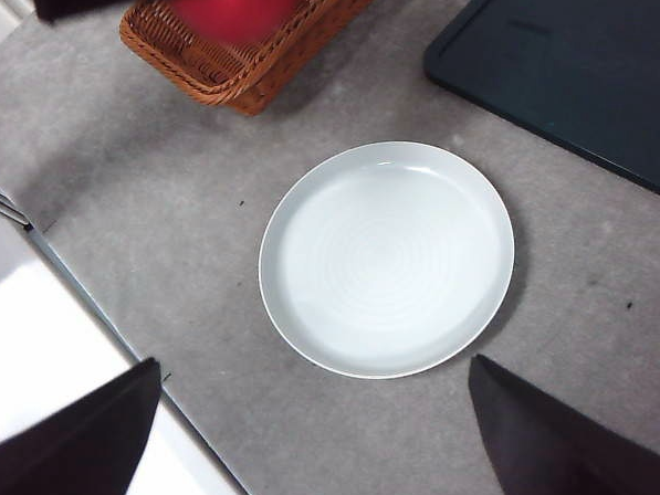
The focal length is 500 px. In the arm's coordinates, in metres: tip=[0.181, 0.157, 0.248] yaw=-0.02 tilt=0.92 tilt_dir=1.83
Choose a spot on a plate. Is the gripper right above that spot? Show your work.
Plate: at (387, 260)
Where the gripper would land: (437, 464)
Gap right in the image ≈ -0.020 m
Gap up in the image ≈ 0.141 m
Image right, in the arm's axes = (cos(yaw), sin(yaw)) = (cos(-0.02), sin(-0.02)) = (1.000, -0.020)
Image up, in the arm's axes = (-sin(yaw), cos(yaw)) = (0.020, 1.000)
Move = gap right · image right + gap up · image up = -0.020 · (1.000, -0.020) + 0.141 · (0.020, 1.000) = (-0.017, 0.141) m
New position = tip + move = (0.181, 0.157) + (-0.017, 0.141) = (0.164, 0.298) m
Distance to move = √((-0.017)² + 0.141²) = 0.142 m
Lined up (within 0.02 m)? 0.142 ≥ 0.02, so no
